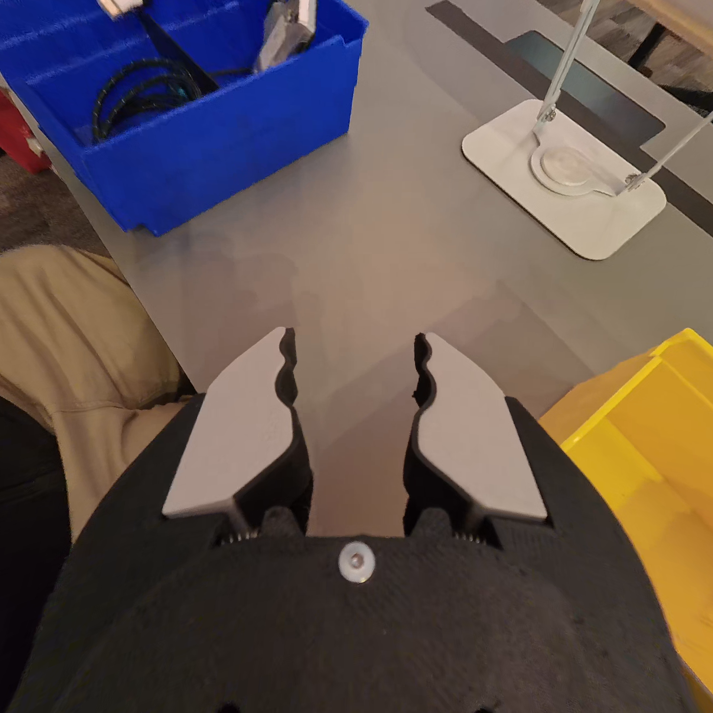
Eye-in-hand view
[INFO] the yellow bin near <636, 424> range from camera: 10.1 in
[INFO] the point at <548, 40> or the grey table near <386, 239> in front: the grey table near <386, 239>
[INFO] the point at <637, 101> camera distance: 17.0 in
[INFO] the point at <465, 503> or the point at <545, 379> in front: the point at <465, 503>
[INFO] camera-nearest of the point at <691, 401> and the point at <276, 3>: the point at <691, 401>
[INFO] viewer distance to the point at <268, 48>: 10.8 in
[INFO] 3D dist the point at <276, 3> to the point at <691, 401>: 18.2 in
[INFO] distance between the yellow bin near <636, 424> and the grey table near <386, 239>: 11.4 in
